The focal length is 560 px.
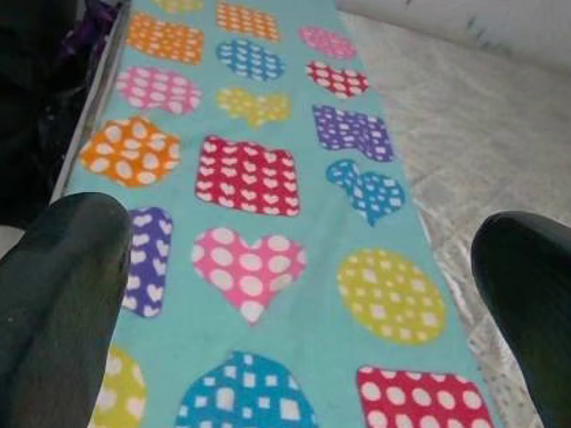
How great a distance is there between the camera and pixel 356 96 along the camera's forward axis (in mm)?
1025

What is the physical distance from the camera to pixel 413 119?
1042 mm

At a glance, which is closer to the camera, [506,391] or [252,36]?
[506,391]

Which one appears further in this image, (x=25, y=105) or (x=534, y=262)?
(x=25, y=105)

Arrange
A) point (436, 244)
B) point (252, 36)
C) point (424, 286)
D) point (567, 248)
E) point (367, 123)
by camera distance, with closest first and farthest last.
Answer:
point (567, 248), point (424, 286), point (436, 244), point (367, 123), point (252, 36)

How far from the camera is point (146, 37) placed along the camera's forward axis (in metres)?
0.92

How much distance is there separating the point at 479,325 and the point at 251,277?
0.28 meters

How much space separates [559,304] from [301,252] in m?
0.58

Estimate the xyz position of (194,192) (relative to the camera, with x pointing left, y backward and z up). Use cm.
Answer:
(11.0, -67.1, 2.6)

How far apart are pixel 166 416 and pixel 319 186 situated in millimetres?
401

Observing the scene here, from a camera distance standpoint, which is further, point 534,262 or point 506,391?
point 506,391

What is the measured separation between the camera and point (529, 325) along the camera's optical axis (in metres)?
0.09

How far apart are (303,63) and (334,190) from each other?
380mm

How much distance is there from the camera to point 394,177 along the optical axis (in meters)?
0.85

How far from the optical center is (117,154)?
671 mm

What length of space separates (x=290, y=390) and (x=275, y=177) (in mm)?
320

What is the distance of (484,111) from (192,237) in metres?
0.82

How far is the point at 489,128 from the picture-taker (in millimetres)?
1124

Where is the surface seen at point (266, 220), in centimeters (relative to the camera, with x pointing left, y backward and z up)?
(2.3, -68.0, -0.7)

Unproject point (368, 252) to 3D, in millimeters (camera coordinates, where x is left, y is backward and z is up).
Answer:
(-104, -696, -48)

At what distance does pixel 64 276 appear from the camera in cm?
7.1

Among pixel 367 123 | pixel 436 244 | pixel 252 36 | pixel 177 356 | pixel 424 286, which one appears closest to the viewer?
pixel 177 356

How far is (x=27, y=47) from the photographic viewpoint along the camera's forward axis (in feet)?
3.31
